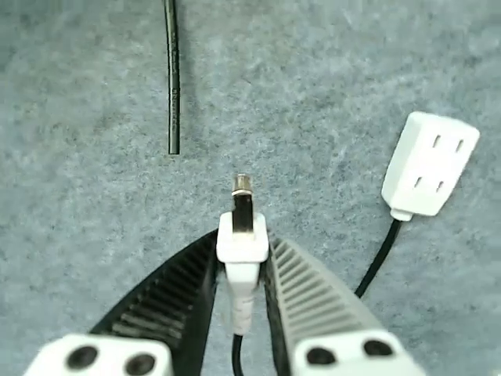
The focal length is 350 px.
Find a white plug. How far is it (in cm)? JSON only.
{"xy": [435, 146], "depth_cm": 17.1}
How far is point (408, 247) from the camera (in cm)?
21.8
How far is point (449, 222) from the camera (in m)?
0.210
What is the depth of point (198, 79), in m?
0.183
